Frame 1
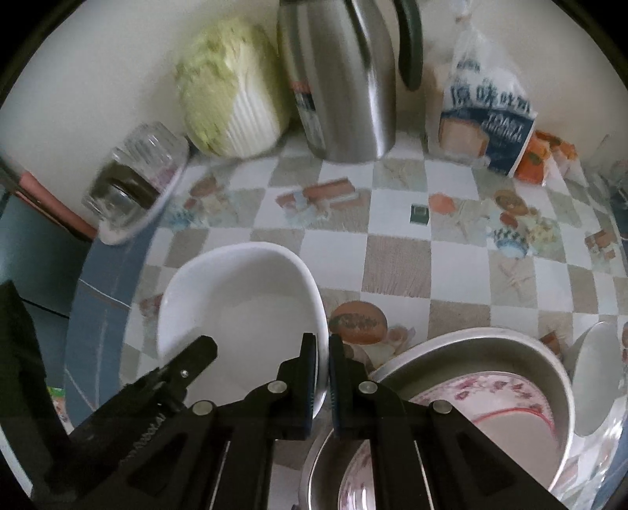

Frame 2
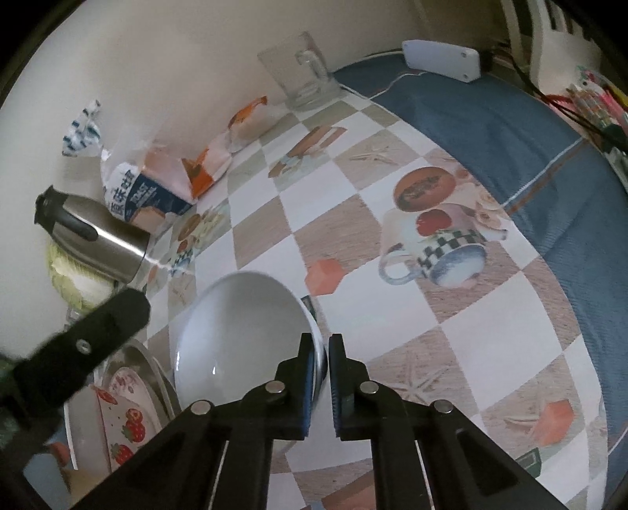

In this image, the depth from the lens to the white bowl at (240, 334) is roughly 15.3 cm.
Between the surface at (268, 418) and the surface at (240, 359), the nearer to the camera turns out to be the surface at (268, 418).
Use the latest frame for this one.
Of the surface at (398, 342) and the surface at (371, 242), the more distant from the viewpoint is the surface at (371, 242).
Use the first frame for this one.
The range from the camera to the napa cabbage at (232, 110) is 21.9 cm.
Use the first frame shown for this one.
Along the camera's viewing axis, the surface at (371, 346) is 20.6 cm out.
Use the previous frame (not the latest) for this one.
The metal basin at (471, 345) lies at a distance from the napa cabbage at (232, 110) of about 32.7 cm.
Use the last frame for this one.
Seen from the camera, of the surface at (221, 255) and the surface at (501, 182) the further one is the surface at (221, 255).
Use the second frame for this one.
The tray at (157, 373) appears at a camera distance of 14.9 cm.
